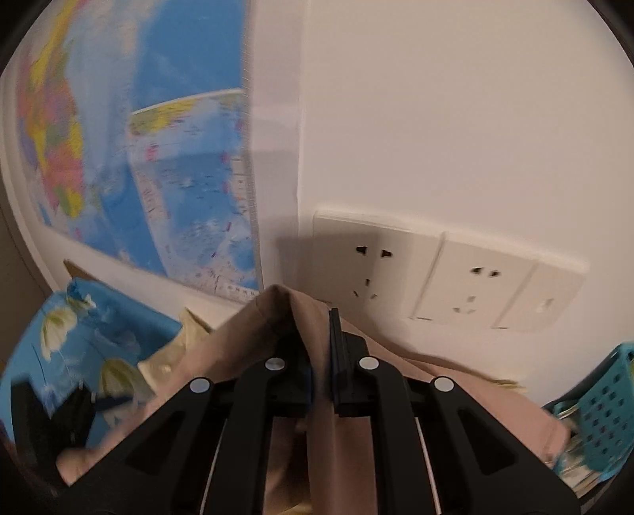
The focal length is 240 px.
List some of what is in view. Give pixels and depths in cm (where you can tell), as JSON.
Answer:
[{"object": "turquoise perforated basket", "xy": [594, 415]}, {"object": "pink-brown garment", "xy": [277, 317]}, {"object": "large map", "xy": [158, 158], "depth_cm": 16.5}]

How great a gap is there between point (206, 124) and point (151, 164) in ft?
0.25

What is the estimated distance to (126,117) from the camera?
14.4 cm

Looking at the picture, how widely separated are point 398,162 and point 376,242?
0.05m

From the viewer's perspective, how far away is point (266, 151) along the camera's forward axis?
5.64 inches

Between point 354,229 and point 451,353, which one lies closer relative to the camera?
point 354,229

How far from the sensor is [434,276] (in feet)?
0.52

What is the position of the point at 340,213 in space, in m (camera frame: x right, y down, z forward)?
(0.015, -0.029, 0.156)

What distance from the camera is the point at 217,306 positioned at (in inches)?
10.61

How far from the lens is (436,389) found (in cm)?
6.3

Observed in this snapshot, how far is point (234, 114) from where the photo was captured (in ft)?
0.43

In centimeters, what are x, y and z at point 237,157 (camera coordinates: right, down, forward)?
(-5.3, -6.9, 15.0)

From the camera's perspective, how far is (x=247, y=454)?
0.04 meters

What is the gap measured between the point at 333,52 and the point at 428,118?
0.06 metres

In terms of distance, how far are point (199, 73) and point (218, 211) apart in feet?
0.36

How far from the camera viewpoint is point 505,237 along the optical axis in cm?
12.8

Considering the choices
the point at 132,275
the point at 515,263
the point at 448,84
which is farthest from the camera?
the point at 132,275

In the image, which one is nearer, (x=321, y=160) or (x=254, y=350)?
(x=254, y=350)
